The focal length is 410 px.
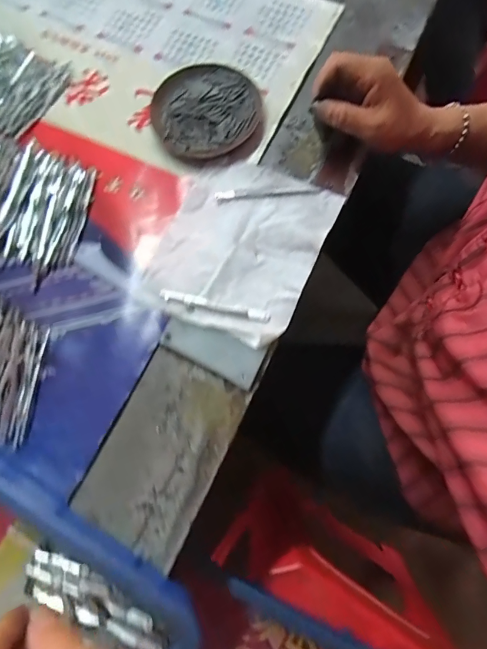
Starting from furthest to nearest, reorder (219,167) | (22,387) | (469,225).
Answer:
(219,167), (22,387), (469,225)

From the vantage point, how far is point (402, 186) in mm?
538

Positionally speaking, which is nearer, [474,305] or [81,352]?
[474,305]

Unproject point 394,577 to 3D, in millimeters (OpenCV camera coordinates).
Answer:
(290, 487, 790)

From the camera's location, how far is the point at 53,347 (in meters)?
0.39

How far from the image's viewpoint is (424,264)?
1.559 feet

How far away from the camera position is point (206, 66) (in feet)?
1.51

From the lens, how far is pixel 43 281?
406 millimetres

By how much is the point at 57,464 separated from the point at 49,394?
0.06 m

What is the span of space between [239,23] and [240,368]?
1.324 ft

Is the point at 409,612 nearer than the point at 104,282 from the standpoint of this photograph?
No

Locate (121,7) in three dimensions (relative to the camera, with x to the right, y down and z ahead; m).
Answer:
(-0.149, -0.386, 0.501)

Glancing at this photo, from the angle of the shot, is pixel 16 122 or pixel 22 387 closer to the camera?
pixel 22 387

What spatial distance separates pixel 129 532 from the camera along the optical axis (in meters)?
0.34

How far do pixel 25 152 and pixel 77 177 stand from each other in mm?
59

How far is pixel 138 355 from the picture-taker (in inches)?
15.06

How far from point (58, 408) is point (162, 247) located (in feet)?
0.59

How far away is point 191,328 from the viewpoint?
14.75 inches

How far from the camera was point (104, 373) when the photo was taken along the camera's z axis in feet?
1.26

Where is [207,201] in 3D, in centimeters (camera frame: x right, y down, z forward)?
(-3.6, -12.2, 41.0)

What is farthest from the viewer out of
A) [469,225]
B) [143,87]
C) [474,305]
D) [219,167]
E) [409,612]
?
[409,612]

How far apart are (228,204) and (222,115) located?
0.366 feet

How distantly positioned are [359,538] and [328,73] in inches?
33.03
